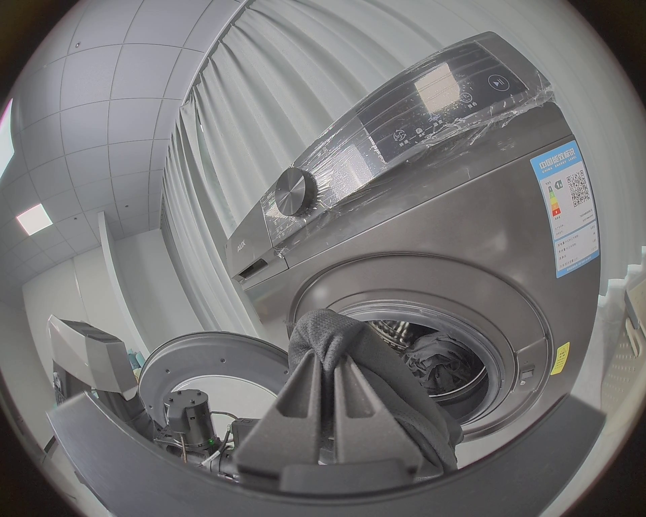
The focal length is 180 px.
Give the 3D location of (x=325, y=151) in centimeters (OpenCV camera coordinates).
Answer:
(0.2, -12.1, 18.1)

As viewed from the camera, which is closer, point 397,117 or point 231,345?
point 397,117

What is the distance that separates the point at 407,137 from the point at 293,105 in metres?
0.931

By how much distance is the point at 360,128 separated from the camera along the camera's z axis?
150mm

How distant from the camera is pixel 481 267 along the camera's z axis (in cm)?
13.2

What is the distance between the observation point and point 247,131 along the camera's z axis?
0.944 m

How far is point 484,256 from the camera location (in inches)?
5.00

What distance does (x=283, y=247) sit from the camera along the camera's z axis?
261 millimetres

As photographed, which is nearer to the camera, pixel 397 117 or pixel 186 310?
pixel 397 117

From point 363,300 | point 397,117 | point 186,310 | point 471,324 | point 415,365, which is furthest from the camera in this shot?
point 186,310

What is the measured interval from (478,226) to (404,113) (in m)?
0.121

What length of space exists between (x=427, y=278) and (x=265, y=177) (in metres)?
1.027

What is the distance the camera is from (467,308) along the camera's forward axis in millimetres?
157

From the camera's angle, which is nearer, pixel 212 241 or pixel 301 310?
pixel 301 310

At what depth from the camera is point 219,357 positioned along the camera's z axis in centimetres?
28.5

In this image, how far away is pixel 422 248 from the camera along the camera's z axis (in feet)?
0.522

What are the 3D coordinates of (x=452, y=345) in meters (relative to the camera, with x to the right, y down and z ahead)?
(0.306, 0.209, 0.332)

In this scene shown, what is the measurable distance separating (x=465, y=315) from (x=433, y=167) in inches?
6.42

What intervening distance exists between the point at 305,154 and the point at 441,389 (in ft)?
1.707

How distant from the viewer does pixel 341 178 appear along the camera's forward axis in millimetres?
175

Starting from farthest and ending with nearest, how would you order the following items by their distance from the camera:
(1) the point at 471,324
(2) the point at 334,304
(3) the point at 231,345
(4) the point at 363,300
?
(3) the point at 231,345
(2) the point at 334,304
(4) the point at 363,300
(1) the point at 471,324

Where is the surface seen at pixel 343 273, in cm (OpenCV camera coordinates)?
(2.6, 2.0, 23.2)

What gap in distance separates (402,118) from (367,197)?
0.272ft
